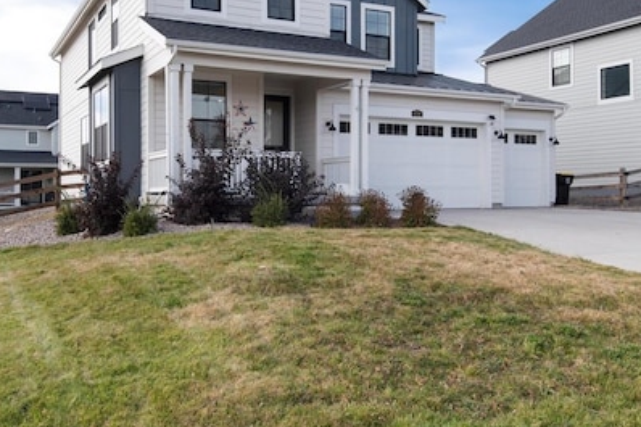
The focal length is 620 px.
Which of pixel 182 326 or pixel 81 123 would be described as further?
pixel 81 123

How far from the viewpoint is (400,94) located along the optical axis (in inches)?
620

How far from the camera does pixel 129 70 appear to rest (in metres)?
13.2

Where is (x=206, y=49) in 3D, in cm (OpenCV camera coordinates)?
(-217, -314, 1161)

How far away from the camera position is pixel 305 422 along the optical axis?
380cm

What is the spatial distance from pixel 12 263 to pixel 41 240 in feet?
7.83

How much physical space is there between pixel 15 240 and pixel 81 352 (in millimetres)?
7788

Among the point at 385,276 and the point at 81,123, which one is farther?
the point at 81,123

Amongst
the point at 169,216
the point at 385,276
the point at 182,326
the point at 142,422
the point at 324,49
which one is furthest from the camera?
the point at 324,49

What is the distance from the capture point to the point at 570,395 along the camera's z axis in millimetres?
4346

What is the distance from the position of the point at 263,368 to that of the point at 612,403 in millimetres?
2315

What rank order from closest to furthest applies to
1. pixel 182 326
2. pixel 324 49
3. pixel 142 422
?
1. pixel 142 422
2. pixel 182 326
3. pixel 324 49

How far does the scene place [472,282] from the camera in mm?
6656

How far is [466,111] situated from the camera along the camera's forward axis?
16.8 metres

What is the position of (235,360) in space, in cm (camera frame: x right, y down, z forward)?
(-63, 108, 459)

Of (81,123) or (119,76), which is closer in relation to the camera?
(119,76)

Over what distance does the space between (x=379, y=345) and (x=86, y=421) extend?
221 centimetres

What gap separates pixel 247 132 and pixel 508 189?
8.33 m

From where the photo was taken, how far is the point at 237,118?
13.8m

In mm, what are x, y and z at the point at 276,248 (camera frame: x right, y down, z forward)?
(-578, 451, 7977)

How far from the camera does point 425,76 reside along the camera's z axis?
18361mm

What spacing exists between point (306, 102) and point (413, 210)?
4542 millimetres

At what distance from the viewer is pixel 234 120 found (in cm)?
1370
